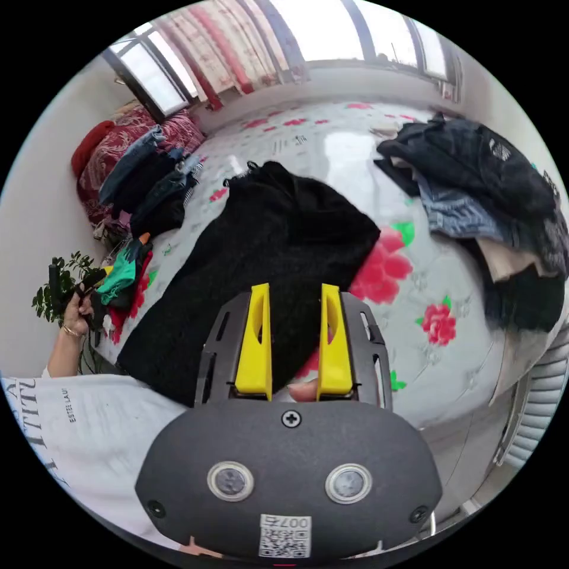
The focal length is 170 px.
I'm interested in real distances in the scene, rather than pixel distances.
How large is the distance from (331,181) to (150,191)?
0.711m

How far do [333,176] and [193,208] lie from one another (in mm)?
545

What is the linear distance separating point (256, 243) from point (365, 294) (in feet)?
0.840

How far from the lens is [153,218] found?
0.541 meters

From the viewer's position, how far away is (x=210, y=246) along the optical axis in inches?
15.84

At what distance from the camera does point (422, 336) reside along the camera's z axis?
22.4 cm

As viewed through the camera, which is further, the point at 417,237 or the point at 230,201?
the point at 230,201

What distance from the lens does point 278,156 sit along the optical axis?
548 mm

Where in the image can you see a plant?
(41,300)

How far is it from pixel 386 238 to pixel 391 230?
0.029m

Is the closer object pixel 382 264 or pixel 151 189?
pixel 382 264

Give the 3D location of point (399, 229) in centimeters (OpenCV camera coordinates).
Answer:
(25.2, -13.7, 30.2)

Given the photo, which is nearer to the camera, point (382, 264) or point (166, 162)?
point (382, 264)

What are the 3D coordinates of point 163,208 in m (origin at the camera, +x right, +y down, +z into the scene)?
(-0.508, -0.344, 0.528)

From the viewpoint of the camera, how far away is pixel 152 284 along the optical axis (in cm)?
48.0

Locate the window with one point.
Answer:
[331, 31]

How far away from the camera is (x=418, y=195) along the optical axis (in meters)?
0.312

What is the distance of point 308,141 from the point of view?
0.545m

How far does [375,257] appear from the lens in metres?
0.297

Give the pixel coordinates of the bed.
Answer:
(331, 148)
